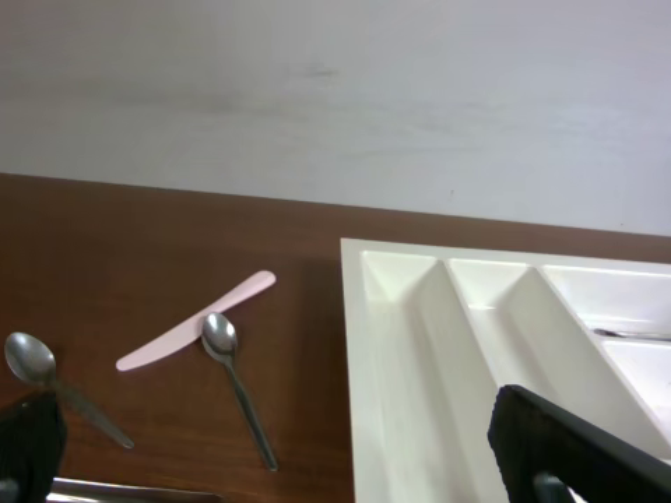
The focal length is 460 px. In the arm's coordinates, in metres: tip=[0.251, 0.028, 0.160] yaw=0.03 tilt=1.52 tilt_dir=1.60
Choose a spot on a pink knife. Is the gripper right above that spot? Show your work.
Pink knife: pixel (178, 337)
Going straight down, the gripper lands: below the image
Gap right in the image: about -0.074 m
Gap up in the image: about 0.220 m
Image right, in the arm's axes = (cos(yaw), sin(yaw)) = (cos(0.03), sin(0.03)) = (1.000, 0.030)
Image up, in the arm's axes = (-sin(yaw), cos(yaw)) = (-0.030, 1.000)
Move = gap right * image right + gap up * image up = -0.074 * (1.000, 0.030) + 0.220 * (-0.030, 1.000) = (-0.081, 0.218) m
Goal = tip + move = (0.251, 0.028) + (-0.081, 0.218) = (0.170, 0.246) m
Distance to move = sqrt((-0.081)^2 + 0.218^2) = 0.233 m
Lined up (within 0.02 m)? 0.233 >= 0.02, so no
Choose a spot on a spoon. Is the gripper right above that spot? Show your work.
Spoon: pixel (218, 333)
Going straight down, the gripper lands: below the image
Gap right in the image: about -0.041 m
Gap up in the image: about 0.208 m
Image right, in the arm's axes = (cos(yaw), sin(yaw)) = (cos(0.03), sin(0.03)) = (1.000, 0.030)
Image up, in the arm's axes = (-sin(yaw), cos(yaw)) = (-0.030, 1.000)
Move = gap right * image right + gap up * image up = -0.041 * (1.000, 0.030) + 0.208 * (-0.030, 1.000) = (-0.047, 0.207) m
Goal = tip + move = (0.251, 0.028) + (-0.047, 0.207) = (0.204, 0.235) m
Distance to move = sqrt((-0.047)^2 + 0.207^2) = 0.212 m
Lined up (within 0.02 m)? 0.212 >= 0.02, so no
